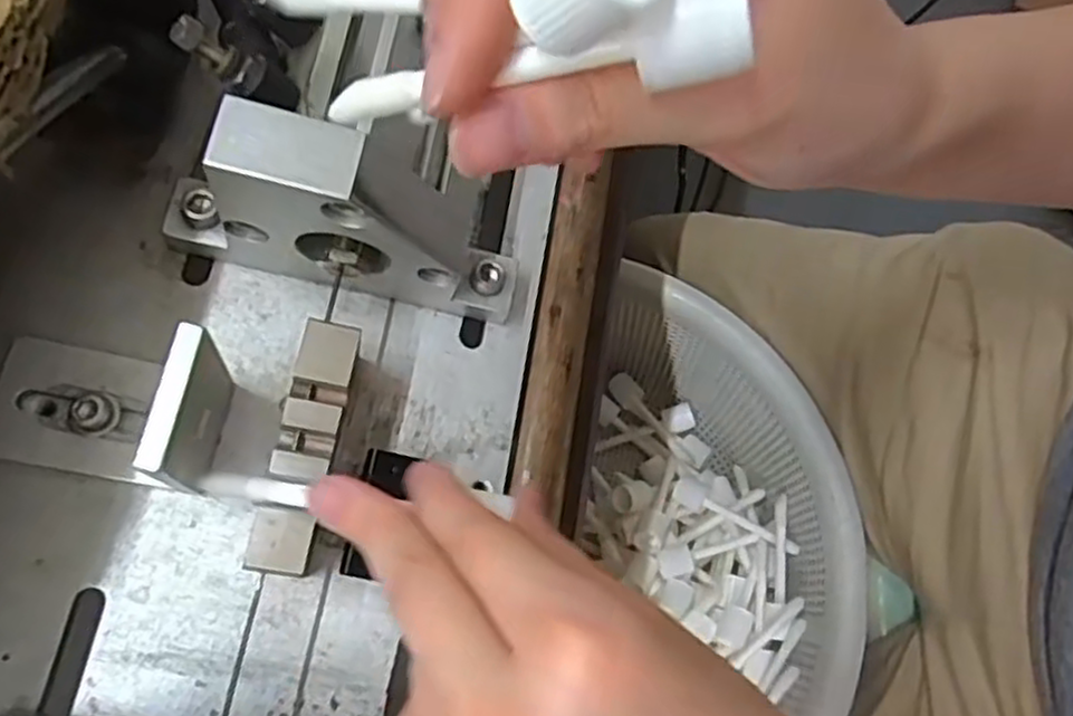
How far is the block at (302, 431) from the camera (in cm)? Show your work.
Opposite edges: (334, 323), (272, 574)
Real size: about 7.1 cm
Apparent size = sqrt((334 - 272)^2 + (574 - 323)^2) = 259 px
Focal length: about 780 px
Depth = focal length * real size / apparent size = 780 * 7.1 / 259 = 21.4 cm
